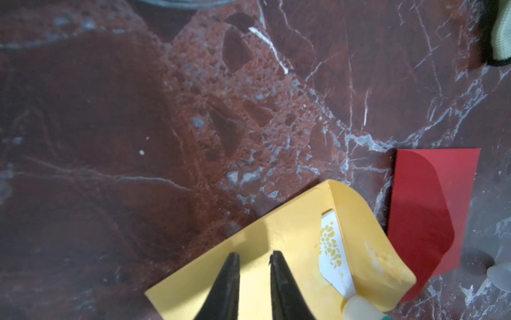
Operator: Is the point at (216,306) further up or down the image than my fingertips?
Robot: down
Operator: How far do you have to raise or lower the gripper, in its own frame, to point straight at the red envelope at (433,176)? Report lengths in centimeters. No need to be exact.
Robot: 3 up
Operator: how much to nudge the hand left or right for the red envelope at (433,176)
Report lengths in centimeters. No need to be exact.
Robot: 12 to the right
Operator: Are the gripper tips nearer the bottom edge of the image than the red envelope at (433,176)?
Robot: yes
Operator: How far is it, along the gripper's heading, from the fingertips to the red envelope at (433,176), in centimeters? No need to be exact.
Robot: 4
